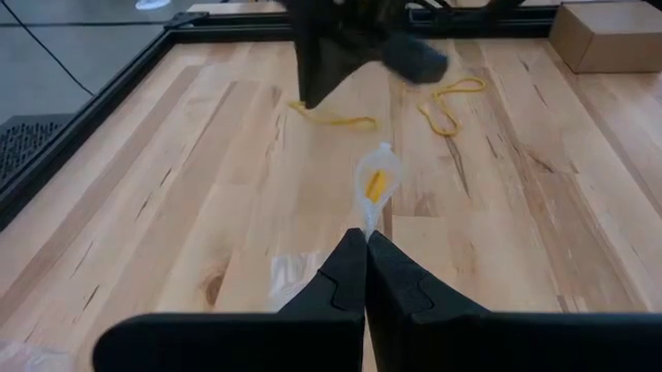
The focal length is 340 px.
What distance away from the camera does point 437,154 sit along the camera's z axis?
343 millimetres

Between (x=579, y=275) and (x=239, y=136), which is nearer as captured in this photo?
(x=579, y=275)

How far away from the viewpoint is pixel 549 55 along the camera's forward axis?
463mm

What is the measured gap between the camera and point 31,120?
28.06 inches

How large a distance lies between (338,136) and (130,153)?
0.235m

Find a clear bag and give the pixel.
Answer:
(374, 186)

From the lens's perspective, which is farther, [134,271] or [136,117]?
[136,117]

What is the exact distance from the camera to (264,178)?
1.103 ft

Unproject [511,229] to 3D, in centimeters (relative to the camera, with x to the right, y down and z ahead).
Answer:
(14.8, 3.4, 27.7)

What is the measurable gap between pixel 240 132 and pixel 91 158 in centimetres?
16.9

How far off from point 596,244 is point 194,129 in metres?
0.414

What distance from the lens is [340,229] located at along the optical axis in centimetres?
28.8

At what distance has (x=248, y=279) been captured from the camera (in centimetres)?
26.1

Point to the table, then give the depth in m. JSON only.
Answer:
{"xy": [186, 207], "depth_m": 0.316}

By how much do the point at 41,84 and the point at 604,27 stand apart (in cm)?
264.1

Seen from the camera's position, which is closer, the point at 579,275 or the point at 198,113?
the point at 579,275

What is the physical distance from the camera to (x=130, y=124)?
41.5 centimetres

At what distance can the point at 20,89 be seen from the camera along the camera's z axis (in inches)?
76.70

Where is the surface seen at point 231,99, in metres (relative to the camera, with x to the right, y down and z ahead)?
(-0.134, -0.117, 0.437)
